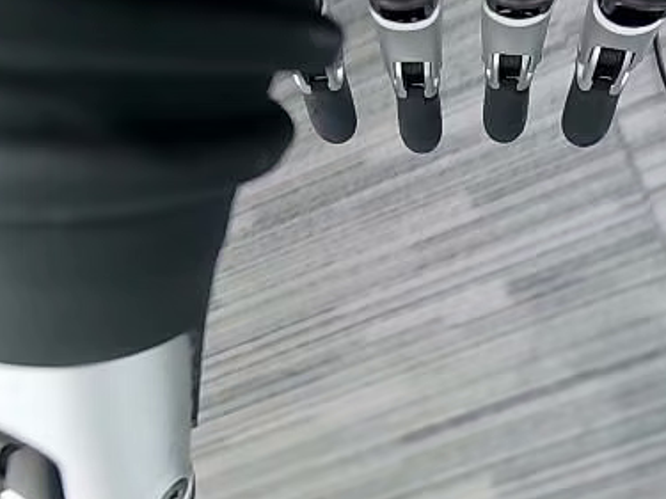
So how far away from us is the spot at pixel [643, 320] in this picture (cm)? 55cm
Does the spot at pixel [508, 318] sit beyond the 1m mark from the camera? nope
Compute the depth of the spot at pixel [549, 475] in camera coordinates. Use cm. 56cm
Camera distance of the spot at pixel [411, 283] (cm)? 62cm
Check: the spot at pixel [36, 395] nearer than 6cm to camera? nope
